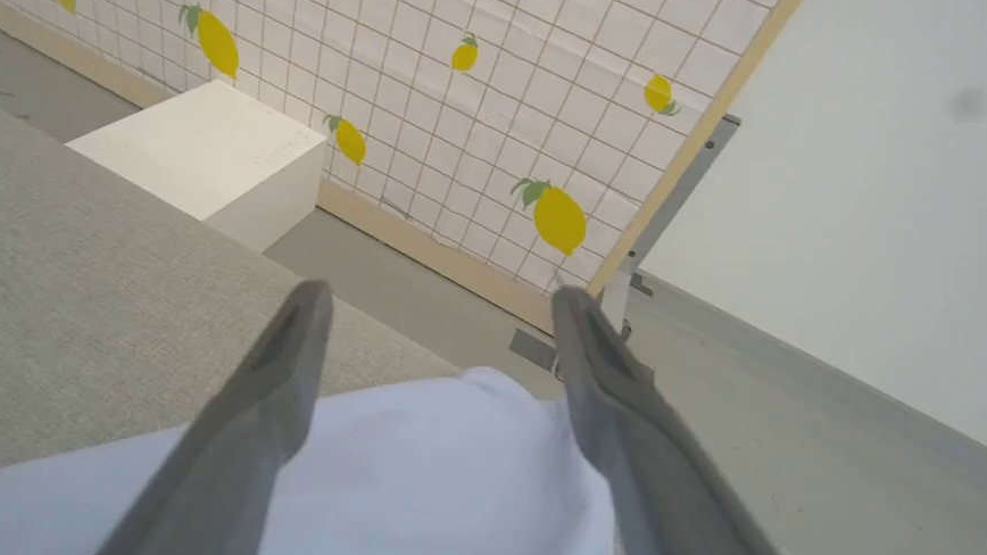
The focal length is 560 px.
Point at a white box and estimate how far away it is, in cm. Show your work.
Position in the image: (207, 149)
Endpoints: (140, 111), (314, 206)
Span in the image = √((314 - 140)² + (206 - 111)²) = 198 px
Physical span ≈ 29.1 cm
Distance = focal length · physical span / span in the image = 560 · 29.1 / 198 = 82.3 cm
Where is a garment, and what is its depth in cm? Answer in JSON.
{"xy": [439, 524], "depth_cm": 27.0}
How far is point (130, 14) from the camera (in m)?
0.92
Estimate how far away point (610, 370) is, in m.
0.08
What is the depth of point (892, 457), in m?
0.92
